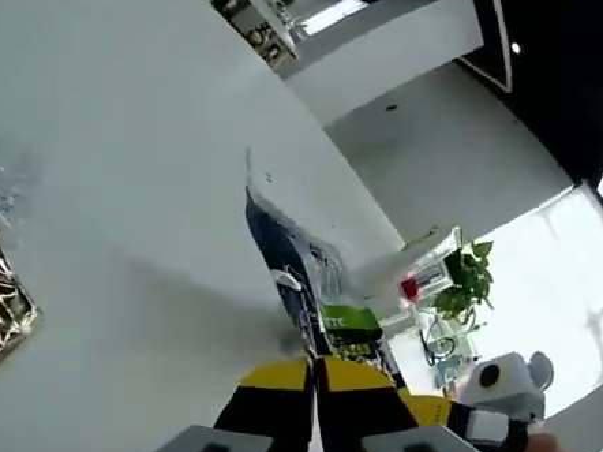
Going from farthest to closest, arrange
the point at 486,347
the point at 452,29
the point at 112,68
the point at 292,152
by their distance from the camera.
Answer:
1. the point at 452,29
2. the point at 486,347
3. the point at 292,152
4. the point at 112,68

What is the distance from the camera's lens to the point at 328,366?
0.314 ft

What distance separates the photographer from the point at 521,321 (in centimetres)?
172.9

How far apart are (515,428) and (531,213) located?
8.808 ft

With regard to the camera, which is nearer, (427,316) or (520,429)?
(520,429)

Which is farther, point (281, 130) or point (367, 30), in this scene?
point (367, 30)

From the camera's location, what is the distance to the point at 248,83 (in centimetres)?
54.1

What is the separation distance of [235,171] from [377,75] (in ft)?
8.52

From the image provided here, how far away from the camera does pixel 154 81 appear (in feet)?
0.86

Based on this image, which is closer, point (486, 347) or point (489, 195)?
point (486, 347)

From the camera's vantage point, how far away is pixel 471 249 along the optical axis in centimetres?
102.3

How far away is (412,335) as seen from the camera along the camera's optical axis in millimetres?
762

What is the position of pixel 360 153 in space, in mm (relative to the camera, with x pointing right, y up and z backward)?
(681, 835, -3208)

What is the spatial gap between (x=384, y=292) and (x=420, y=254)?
4.4 cm

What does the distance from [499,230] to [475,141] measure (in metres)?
1.00

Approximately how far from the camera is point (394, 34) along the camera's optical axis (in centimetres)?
205.2

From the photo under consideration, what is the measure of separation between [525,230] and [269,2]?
4.75 m

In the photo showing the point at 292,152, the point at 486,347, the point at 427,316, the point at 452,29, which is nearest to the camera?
the point at 292,152

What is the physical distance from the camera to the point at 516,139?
226.4 cm

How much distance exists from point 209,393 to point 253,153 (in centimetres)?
32.4

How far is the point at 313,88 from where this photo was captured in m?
2.45

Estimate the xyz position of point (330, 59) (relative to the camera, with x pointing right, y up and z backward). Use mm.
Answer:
(246, 1466, -2230)

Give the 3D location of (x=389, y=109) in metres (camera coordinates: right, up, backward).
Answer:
(1.074, 1.431, -3.234)
